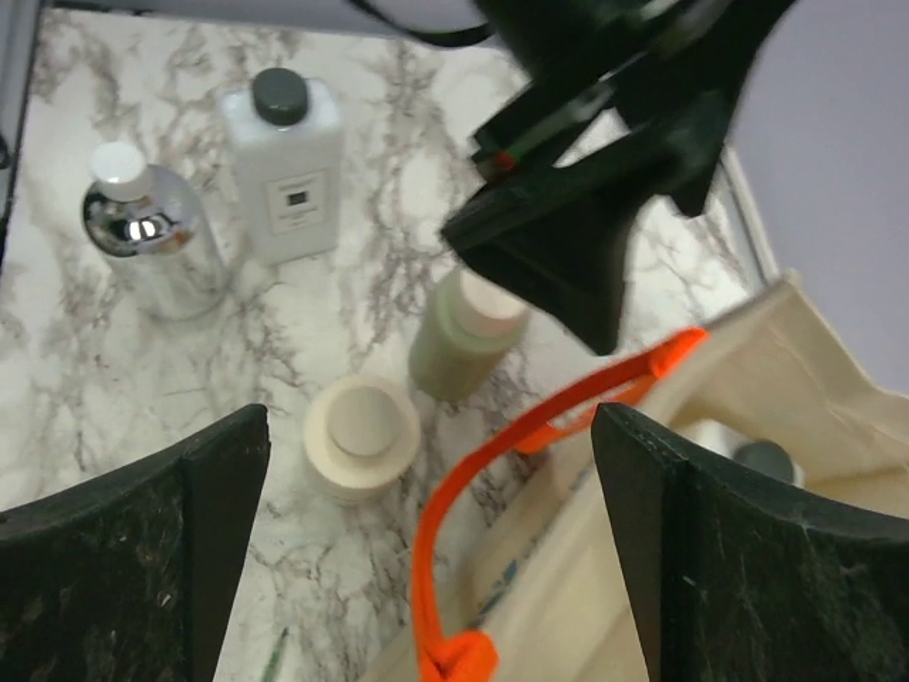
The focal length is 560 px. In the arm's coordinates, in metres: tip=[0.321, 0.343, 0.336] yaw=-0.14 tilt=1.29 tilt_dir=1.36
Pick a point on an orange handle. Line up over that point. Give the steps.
Orange handle: pixel (465, 657)
Spot straight below the gripper: (347, 521)
Offset right in the picture ~ 0.030 m
Offset up in the picture ~ -0.069 m
Picture right, in the arm's axes = (cos(yaw), sin(yaw)) = (cos(-0.14), sin(-0.14)) = (0.990, -0.140)
Picture up, in the arm's axes = (-sin(yaw), cos(yaw)) = (0.140, 0.990)
Move = offset right * picture right + offset up * picture up = 0.030 * (0.990, -0.140) + (-0.069) * (0.140, 0.990) = (0.020, -0.073) m
Goal = tip + move = (0.321, 0.343) + (0.020, -0.073) = (0.341, 0.270) m
Distance to move = sqrt(0.020**2 + (-0.073)**2) = 0.076 m
Lined up to begin with (within 0.02 m)? 0.076 >= 0.02, so no
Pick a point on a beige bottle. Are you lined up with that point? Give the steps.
Beige bottle: pixel (475, 320)
Spot straight below the gripper: (347, 521)
Offset right in the picture ~ 0.062 m
Offset up in the picture ~ 0.109 m
Picture right, in the arm's axes = (cos(yaw), sin(yaw)) = (cos(-0.14), sin(-0.14)) = (0.990, -0.140)
Picture up, in the arm's axes = (-sin(yaw), cos(yaw)) = (0.140, 0.990)
Move = offset right * picture right + offset up * picture up = 0.062 * (0.990, -0.140) + 0.109 * (0.140, 0.990) = (0.077, 0.099) m
Goal = tip + move = (0.321, 0.343) + (0.077, 0.099) = (0.398, 0.442) m
Distance to move = sqrt(0.077**2 + 0.099**2) = 0.125 m
Lined up (within 0.02 m)? 0.125 >= 0.02, so no
